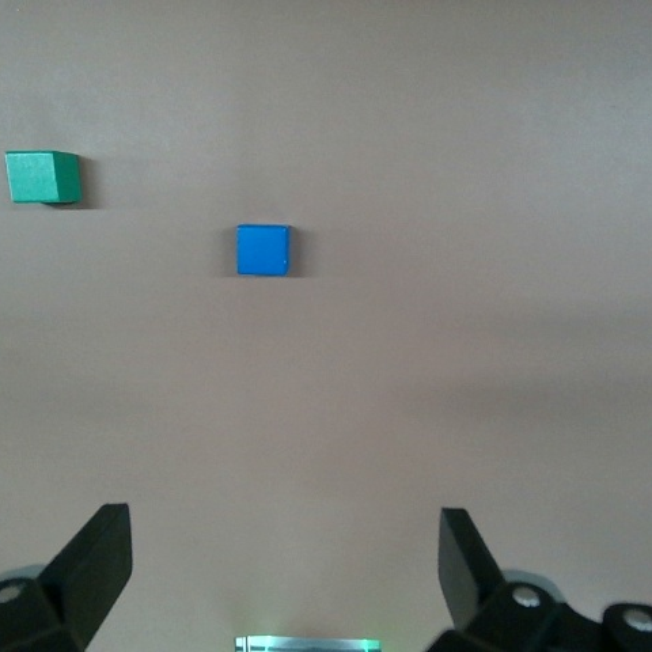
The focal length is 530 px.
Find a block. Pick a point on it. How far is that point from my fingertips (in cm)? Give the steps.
Where the fingertips would meet: at (290, 519), depth ≈ 16.4 cm
Block: at (42, 175), depth ≈ 51.2 cm
Forward = object depth - fingertip depth = 51.2 - 16.4 = 34.8 cm
Right of the fingertips ≈ -26.7 cm
Down from the fingertips ≈ -20.9 cm
Distance = sqrt(forward^2 + right^2 + down^2) = sqrt(34.8^2 + (-26.7)^2 + (-20.9)^2) = 48.6 cm
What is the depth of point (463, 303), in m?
0.587
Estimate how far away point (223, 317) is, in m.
0.596
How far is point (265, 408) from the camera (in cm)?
62.1
